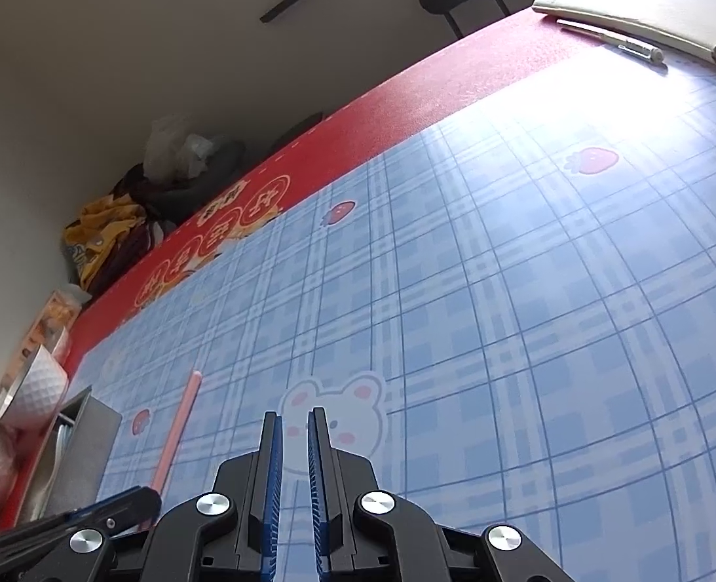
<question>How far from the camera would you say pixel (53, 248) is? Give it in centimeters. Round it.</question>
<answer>93 centimeters.</answer>
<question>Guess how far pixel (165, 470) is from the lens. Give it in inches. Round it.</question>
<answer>8 inches.</answer>
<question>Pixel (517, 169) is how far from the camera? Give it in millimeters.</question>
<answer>208 millimeters.</answer>
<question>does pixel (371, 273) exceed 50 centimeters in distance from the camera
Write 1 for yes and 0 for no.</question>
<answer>0</answer>
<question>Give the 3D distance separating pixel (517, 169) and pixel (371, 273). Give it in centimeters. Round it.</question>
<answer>10 centimeters.</answer>
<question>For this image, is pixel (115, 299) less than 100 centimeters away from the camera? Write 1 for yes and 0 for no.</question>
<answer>1</answer>
